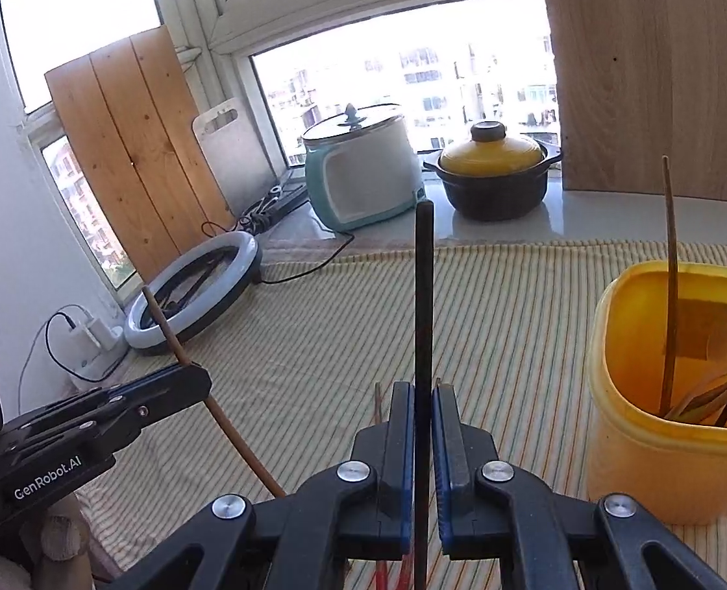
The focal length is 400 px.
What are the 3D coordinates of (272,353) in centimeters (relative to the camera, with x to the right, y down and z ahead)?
(-10.4, 6.6, 43.9)

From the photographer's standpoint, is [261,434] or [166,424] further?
[166,424]

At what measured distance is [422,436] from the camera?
0.114m

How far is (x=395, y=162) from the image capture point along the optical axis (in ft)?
1.860

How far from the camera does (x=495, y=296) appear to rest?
40.5 centimetres

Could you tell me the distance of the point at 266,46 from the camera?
67.7 centimetres

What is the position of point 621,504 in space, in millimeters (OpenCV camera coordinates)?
(49, 43, 59)

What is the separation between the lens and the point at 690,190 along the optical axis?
1.426 feet

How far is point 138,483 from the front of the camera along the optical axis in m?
0.338

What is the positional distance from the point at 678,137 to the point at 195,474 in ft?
2.401

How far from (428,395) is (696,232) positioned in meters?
0.505

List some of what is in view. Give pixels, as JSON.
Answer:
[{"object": "black chopstick", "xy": [424, 305]}]

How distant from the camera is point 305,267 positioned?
54.7cm

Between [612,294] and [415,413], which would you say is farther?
[612,294]

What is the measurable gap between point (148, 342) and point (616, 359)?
51.9 centimetres

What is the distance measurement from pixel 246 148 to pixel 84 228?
38.8 cm

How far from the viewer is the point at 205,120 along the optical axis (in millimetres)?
694

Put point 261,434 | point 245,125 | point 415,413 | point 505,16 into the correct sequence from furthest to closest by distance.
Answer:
point 245,125 → point 505,16 → point 261,434 → point 415,413
